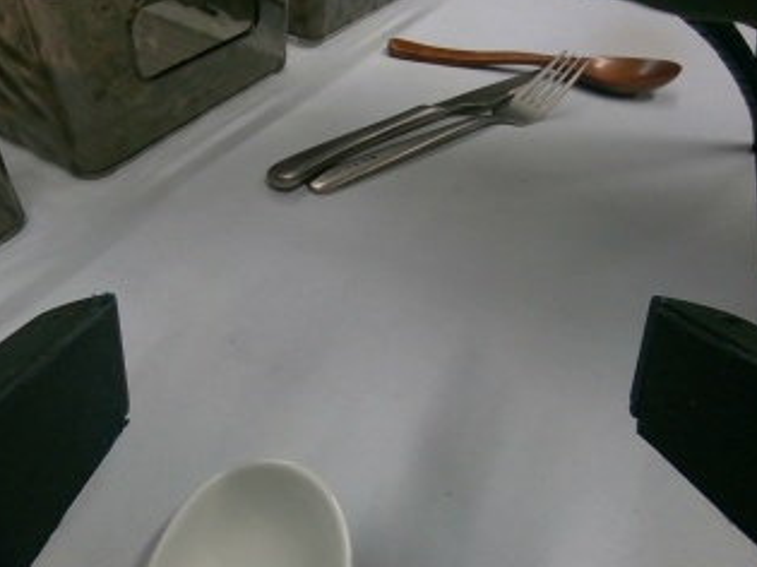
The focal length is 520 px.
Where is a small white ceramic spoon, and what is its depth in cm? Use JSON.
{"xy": [255, 520], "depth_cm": 13.1}
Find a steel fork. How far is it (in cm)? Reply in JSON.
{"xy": [460, 123], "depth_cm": 27.6}
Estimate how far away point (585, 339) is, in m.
0.187
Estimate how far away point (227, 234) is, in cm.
20.5
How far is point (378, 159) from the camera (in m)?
0.245
